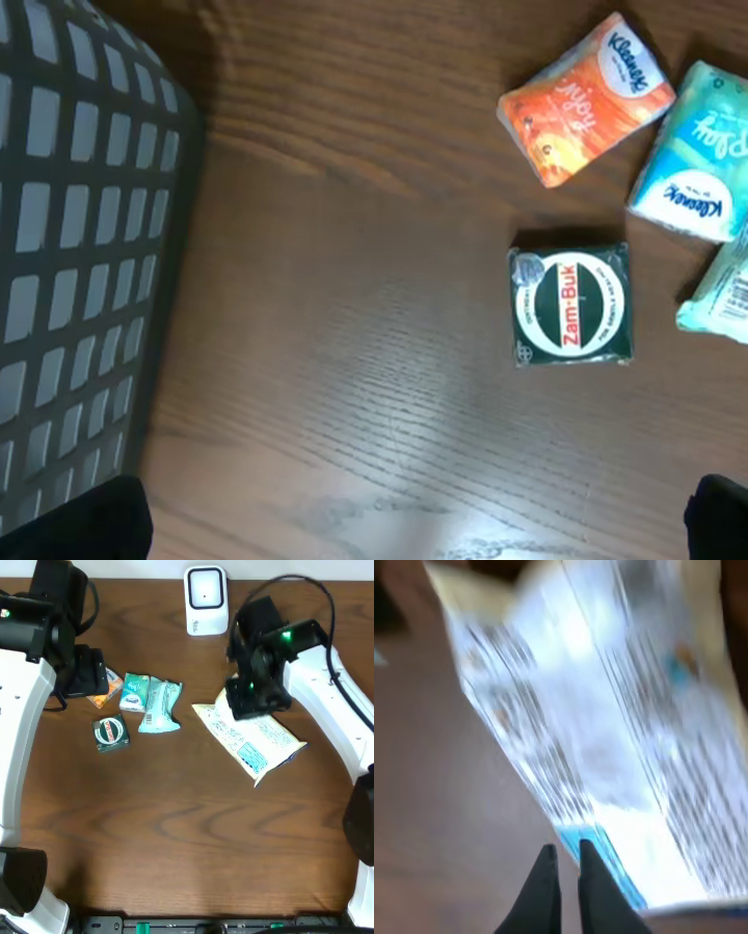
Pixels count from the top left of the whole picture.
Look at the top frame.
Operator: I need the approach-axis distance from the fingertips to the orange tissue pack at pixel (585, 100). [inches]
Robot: ~8.5 inches
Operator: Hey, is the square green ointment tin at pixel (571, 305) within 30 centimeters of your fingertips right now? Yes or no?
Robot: yes
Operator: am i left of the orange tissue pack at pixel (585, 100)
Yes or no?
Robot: yes
